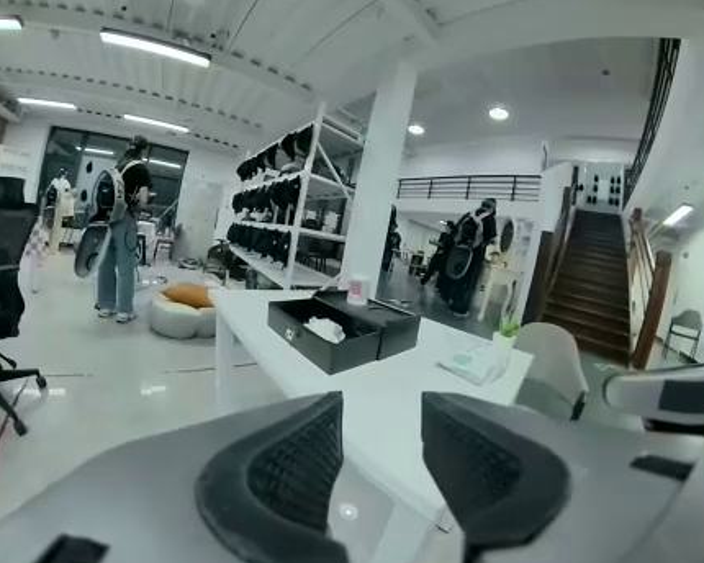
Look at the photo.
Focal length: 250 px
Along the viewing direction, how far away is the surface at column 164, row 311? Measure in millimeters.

1860 mm.

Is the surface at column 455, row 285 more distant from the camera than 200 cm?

Yes.

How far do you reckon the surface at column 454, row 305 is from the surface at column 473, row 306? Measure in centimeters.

32.1 cm.

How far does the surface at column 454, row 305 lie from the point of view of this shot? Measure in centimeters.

324.9 cm.

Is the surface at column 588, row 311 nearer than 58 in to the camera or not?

No.

